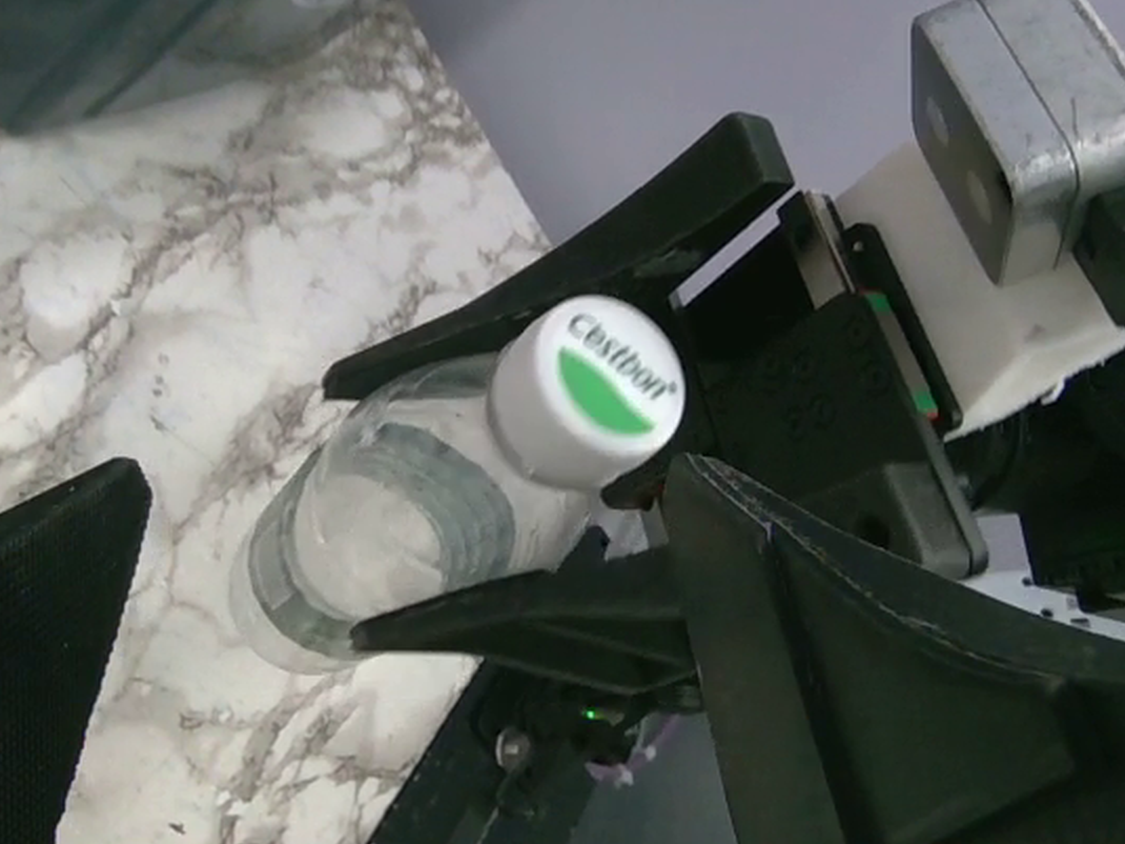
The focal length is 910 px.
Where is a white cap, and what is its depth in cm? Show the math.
Pixel: (591, 382)
Opposite edges: (505, 447), (668, 338)
Size in the image = sqrt((668 - 505)**2 + (447 - 338)**2) = 196 px
Real size ~ 3.6 cm
Distance = focal length * real size / size in the image = 910 * 3.6 / 196 = 16.7 cm
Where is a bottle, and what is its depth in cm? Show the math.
Pixel: (436, 501)
Opposite edges: (403, 378), (498, 578)
Size in the image = sqrt((498 - 403)**2 + (578 - 378)**2) = 221 px
Real size ~ 4.9 cm
Distance = focal length * real size / size in the image = 910 * 4.9 / 221 = 20.2 cm
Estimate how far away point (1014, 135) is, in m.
0.143
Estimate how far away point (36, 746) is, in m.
0.110
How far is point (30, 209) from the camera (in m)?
0.463
